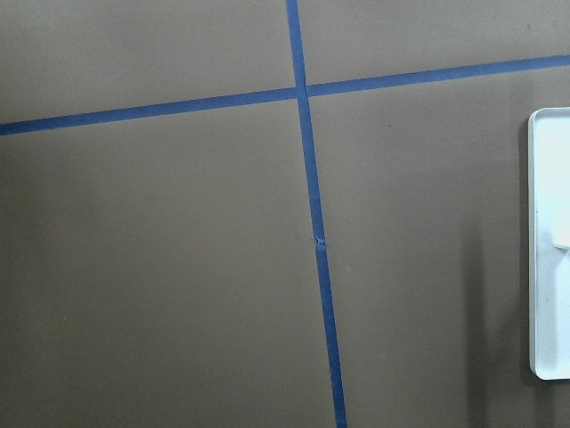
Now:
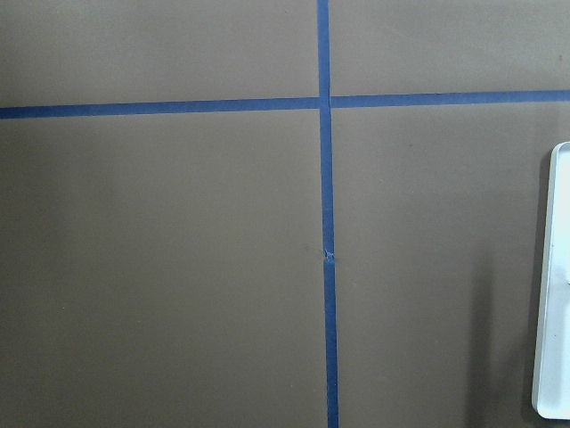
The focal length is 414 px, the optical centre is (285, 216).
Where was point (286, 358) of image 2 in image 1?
[288, 347]
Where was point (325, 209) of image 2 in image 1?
[312, 197]
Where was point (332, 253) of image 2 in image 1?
[323, 239]
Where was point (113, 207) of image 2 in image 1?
[103, 215]
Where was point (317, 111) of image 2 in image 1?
[295, 101]
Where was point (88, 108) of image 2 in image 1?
[68, 119]
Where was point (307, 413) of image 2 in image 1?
[313, 397]
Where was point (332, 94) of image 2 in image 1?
[308, 82]
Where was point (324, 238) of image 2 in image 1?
[314, 225]
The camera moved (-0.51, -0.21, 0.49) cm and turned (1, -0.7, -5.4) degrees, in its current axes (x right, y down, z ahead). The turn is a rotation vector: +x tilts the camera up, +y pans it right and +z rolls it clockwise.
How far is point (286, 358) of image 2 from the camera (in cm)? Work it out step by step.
Match in image 1: (288, 347)
Lens distortion: small
With the camera's turn undone = (288, 347) rotated by (-1, 0.7, 5.4) degrees = (280, 355)
Shift in x = 280 − 286 = -6 px, too small to triangulate
Depth ≈ 36.8 cm
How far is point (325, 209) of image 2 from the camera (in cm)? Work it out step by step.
Match in image 1: (312, 197)
Lens distortion: small
With the camera's turn undone = (312, 197) rotated by (-1, 0.7, 5.4) degrees = (318, 207)
Shift in x = 318 − 325 = -7 px, too small to triangulate
Depth ≈ 36.2 cm
